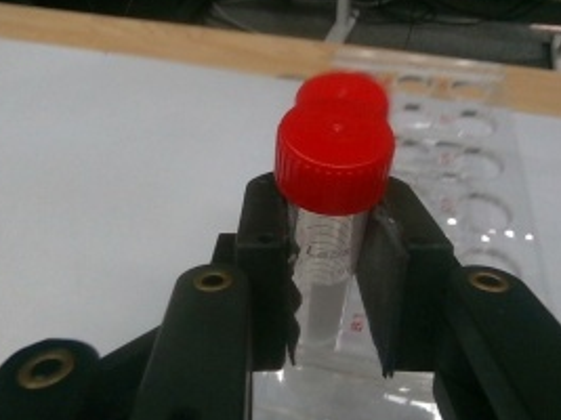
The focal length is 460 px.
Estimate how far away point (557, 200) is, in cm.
24.3
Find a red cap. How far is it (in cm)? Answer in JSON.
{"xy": [333, 143], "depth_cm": 7.2}
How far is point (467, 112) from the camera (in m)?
0.189
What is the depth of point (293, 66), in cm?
38.9
